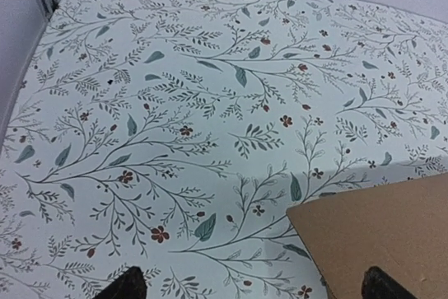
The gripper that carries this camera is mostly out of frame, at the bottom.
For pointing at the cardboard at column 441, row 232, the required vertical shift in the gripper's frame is down.
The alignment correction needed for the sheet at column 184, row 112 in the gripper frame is 8.9 cm to the left and 2.4 cm down.
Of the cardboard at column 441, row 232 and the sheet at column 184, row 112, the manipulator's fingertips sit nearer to the cardboard.
